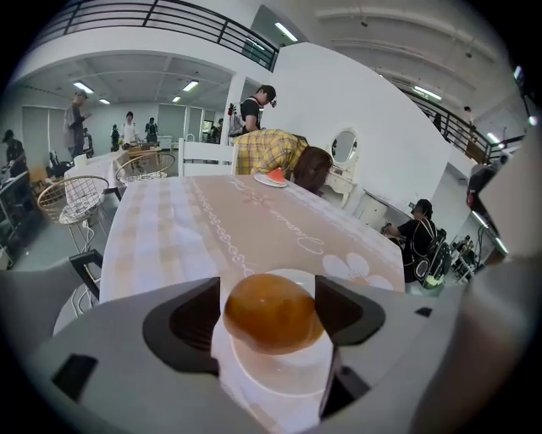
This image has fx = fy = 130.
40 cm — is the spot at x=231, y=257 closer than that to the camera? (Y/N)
Y

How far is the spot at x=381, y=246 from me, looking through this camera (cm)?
33.6

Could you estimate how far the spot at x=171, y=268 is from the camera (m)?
0.141

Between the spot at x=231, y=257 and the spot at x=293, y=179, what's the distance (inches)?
31.7

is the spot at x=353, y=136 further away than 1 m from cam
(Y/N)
Y

